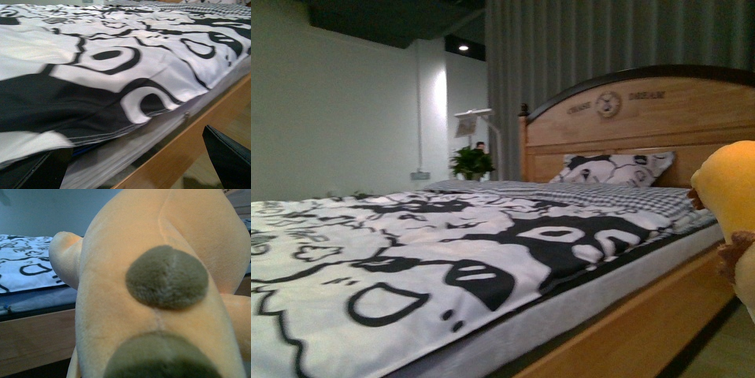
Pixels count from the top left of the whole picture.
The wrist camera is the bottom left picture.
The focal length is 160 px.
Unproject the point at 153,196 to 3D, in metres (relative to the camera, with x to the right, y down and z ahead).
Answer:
(0.015, -0.048, 0.085)

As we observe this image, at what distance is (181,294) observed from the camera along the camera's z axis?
0.07 meters

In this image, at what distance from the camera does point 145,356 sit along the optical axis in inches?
2.40

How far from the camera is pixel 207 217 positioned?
0.286 feet

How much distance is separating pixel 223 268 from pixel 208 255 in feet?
0.05

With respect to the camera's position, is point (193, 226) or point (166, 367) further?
point (193, 226)

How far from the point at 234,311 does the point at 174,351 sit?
47 millimetres

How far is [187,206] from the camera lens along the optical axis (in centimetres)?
8.6

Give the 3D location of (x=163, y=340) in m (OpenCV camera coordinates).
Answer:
(0.015, 0.022, 0.063)

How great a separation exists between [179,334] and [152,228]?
48mm

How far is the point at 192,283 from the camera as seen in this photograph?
67 millimetres

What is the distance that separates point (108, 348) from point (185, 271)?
46 millimetres

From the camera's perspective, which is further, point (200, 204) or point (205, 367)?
point (200, 204)

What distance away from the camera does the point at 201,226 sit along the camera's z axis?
8.7cm

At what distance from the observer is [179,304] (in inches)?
2.60

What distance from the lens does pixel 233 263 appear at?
0.09 m

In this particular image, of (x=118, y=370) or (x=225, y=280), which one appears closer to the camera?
(x=118, y=370)

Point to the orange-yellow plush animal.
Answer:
(117,291)
